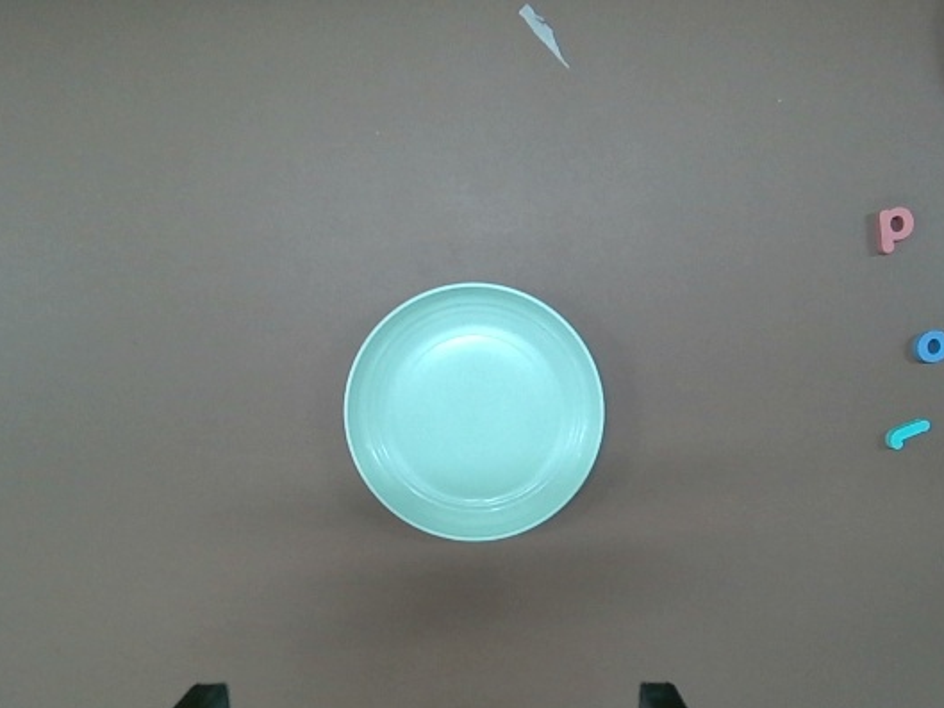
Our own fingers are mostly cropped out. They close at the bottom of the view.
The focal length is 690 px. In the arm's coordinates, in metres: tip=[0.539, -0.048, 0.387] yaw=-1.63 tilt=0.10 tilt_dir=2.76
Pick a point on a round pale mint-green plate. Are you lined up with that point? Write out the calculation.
Round pale mint-green plate: at (472, 400)
Going straight down, the gripper lands at: (481, 427)
Offset right in the image ≈ -0.008 m
Offset up in the image ≈ 0.022 m
Image right, in the arm's axes = (cos(yaw), sin(yaw)) = (cos(-1.63), sin(-1.63)) = (-0.059, -0.998)
Image up, in the arm's axes = (-sin(yaw), cos(yaw)) = (0.998, -0.059)
Move = offset right × image right + offset up × image up = -0.008 × (-0.059, -0.998) + 0.022 × (0.998, -0.059) = (0.022, 0.007) m
Target = tip + move = (0.539, -0.048) + (0.022, 0.007) = (0.561, -0.041) m
Distance to move = √(0.022² + 0.007²) = 0.023 m
Lined up (within 0.02 m)? 0.023 ≥ 0.02, so no
